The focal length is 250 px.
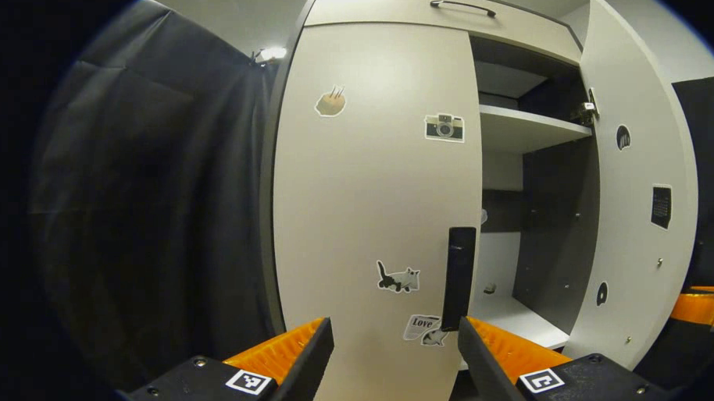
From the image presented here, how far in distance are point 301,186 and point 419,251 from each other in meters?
0.160

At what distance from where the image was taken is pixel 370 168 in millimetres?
276

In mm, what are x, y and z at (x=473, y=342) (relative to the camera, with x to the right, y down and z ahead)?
(60, 88, 105)

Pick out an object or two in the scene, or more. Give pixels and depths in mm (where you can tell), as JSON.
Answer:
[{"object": "cat sticker", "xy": [398, 278], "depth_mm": 274}, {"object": "shoe cabinet", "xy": [442, 9]}]

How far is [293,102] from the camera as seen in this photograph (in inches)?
11.07

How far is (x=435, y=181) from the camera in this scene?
271mm

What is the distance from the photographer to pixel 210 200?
0.817 metres

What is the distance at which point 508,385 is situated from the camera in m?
0.054

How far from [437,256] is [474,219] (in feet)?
0.218

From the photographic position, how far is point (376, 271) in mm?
276

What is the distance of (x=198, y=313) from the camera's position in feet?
2.241

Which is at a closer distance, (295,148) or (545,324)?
(295,148)

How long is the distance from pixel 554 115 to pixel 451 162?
0.356 m

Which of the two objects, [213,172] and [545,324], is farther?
[213,172]

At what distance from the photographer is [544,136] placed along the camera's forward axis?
1.173 feet

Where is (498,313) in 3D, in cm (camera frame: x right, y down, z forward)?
(32.1, 30.2, 46.0)

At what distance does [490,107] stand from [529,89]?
29.4cm

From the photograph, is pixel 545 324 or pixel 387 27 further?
pixel 545 324
